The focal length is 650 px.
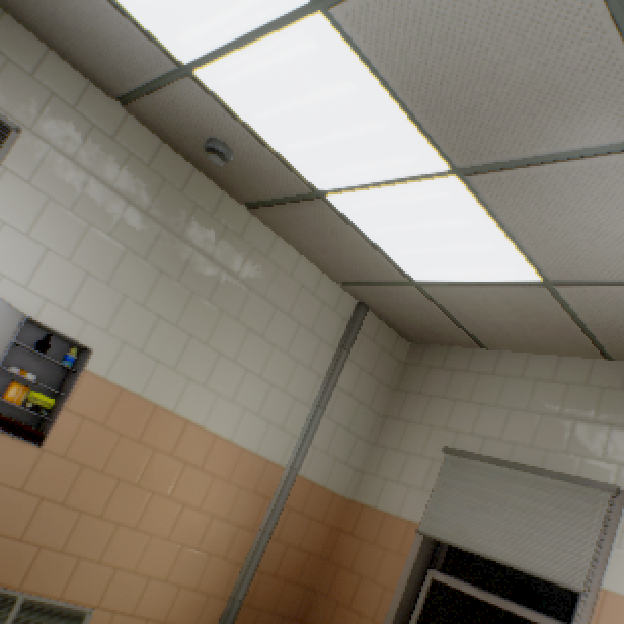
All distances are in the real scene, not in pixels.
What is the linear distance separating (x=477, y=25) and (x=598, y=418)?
2.78 metres

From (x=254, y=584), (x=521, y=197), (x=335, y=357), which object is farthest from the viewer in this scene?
(x=335, y=357)

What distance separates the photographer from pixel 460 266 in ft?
12.9

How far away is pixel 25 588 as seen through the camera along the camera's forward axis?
3.63 m

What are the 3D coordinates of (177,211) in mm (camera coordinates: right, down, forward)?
(-832, -611, 4193)

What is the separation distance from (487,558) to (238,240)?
8.76ft

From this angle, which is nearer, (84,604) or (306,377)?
(84,604)

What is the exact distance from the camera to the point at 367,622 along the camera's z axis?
4471mm

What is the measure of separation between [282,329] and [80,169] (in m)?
1.70

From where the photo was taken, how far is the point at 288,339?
4774mm

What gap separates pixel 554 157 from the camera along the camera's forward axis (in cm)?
273

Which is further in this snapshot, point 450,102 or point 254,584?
point 254,584

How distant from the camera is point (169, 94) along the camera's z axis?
3596 mm

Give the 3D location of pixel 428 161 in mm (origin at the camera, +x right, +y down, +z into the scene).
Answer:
(562, -704, 3121)

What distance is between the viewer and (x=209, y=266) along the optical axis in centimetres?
434

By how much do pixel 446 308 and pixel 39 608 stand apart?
3.19 meters

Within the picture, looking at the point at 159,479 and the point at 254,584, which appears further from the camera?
the point at 254,584

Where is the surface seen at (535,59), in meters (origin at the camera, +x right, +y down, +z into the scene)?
(0.79, -0.88, 2.32)

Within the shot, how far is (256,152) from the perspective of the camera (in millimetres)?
3760

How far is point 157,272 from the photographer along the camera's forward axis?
4108mm

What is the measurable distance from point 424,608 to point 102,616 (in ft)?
6.99

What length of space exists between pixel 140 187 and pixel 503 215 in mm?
2149

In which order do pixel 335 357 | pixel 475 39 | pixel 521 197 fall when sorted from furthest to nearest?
pixel 335 357 > pixel 521 197 > pixel 475 39
